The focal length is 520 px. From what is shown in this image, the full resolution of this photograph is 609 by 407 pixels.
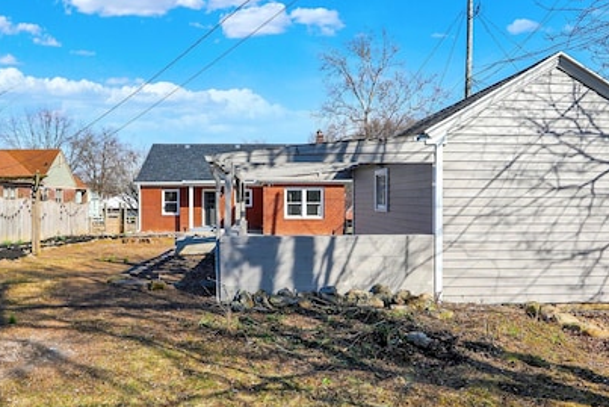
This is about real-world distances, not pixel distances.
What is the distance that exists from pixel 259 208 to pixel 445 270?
15119 millimetres

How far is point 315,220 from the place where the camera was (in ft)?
72.1

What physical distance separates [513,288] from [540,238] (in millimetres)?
961

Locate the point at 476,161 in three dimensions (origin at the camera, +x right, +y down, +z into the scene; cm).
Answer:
(288, -71, 890)

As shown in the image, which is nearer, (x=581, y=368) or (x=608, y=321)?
(x=581, y=368)

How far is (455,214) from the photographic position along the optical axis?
882 cm

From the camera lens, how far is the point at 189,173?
23.0 metres

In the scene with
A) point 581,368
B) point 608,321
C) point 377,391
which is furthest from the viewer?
point 608,321

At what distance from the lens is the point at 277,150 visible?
27.1 ft

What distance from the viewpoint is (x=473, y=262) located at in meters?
8.86

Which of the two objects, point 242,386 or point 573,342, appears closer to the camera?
point 242,386

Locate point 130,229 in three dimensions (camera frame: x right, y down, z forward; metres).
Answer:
(-8.59, 1.27, 25.04)

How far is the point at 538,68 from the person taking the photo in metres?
8.86

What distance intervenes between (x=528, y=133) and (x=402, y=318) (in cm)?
406

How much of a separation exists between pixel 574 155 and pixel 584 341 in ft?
11.7

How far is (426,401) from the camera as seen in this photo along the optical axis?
4548 mm

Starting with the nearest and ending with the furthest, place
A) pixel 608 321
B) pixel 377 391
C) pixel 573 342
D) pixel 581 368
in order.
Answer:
pixel 377 391, pixel 581 368, pixel 573 342, pixel 608 321

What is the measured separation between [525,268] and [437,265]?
1534 mm

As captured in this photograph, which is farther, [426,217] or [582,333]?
[426,217]

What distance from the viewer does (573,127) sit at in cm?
908

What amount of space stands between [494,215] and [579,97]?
8.14 feet

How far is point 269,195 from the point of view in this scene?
71.6 ft

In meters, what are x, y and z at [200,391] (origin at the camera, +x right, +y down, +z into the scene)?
(-0.94, 1.67, 4.58)
